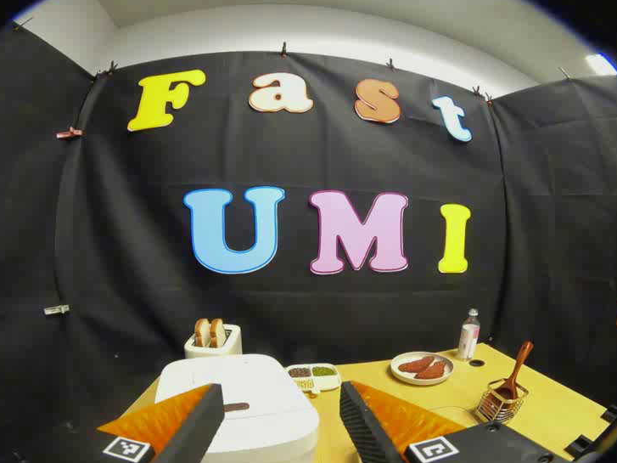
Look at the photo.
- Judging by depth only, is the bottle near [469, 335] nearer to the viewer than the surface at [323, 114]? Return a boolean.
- true
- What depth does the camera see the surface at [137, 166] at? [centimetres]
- The depth is 77.1 centimetres.
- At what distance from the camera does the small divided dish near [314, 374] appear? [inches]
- Approximately 26.2 inches.
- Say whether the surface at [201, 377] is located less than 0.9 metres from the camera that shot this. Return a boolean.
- true
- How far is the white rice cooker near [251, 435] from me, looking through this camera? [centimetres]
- About 22.8 centimetres from the camera.
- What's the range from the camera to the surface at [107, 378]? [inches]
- Depth: 25.1 inches.
